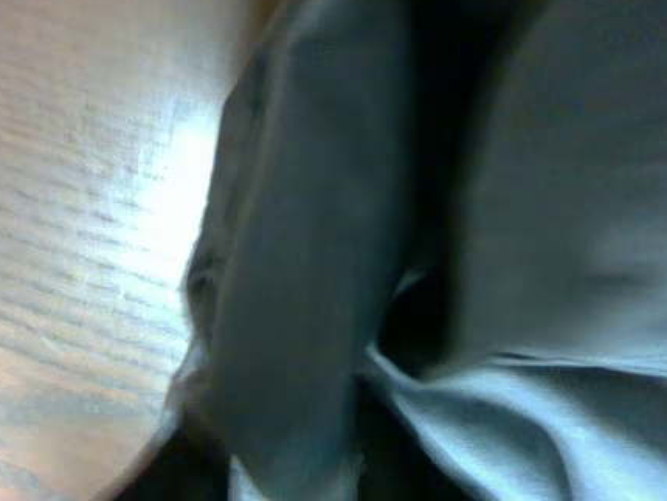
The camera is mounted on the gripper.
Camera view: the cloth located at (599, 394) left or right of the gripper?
right
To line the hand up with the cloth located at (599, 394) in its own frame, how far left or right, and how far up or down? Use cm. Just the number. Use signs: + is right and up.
8.6, -3.1
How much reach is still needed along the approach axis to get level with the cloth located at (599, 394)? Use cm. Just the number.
3.2
